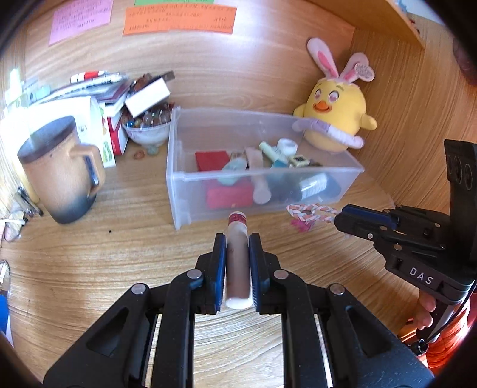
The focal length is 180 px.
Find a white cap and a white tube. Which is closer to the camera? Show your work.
White cap: pixel (287, 146), depth: about 32.2 cm
White tube: pixel (239, 298), depth: about 9.2 cm
Depths: 9.2 < 32.2
Closer to the camera: white tube
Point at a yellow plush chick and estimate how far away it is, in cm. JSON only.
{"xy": [337, 101], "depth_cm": 30.0}
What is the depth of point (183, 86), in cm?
30.9
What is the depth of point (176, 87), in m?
0.306
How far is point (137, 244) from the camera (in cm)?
17.3
